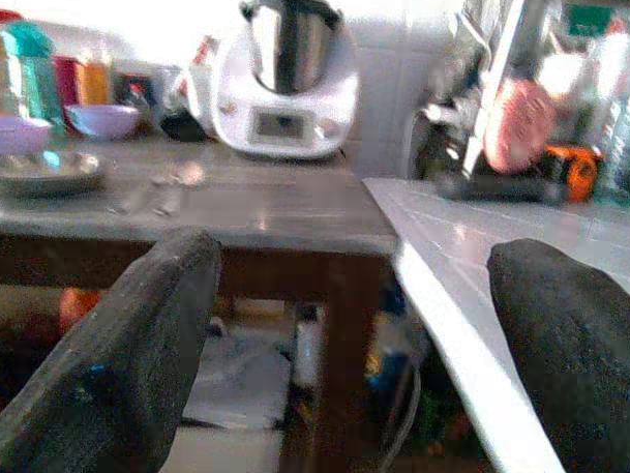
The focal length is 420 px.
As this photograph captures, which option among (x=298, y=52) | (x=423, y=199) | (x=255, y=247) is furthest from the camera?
(x=298, y=52)

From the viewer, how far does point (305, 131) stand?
2.685ft

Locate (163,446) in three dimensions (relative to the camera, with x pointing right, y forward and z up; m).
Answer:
(-0.025, 0.070, -0.035)

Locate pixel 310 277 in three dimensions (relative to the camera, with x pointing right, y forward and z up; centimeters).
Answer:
(-0.5, 48.4, -4.7)

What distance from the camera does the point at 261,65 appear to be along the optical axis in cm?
85.3

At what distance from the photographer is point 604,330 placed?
6.5cm

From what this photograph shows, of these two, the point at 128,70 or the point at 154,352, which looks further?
the point at 128,70

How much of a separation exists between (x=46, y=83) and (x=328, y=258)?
0.70 m

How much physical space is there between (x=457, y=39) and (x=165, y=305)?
1004 mm

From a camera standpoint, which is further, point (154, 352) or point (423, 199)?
point (423, 199)

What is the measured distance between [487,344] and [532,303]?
0.705 ft

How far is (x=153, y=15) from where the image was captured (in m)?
1.02

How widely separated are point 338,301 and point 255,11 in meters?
0.63

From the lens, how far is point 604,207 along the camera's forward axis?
0.68 meters

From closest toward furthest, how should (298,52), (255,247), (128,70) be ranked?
(255,247) → (298,52) → (128,70)

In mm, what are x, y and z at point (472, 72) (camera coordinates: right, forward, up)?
(338, 900, 351)

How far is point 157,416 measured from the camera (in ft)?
0.22

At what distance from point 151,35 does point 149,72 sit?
0.10 metres

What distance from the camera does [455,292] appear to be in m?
0.35

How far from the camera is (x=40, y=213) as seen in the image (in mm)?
456

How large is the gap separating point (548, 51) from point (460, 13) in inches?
8.22

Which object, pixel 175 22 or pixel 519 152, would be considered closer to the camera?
pixel 519 152

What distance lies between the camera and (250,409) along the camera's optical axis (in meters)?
0.86
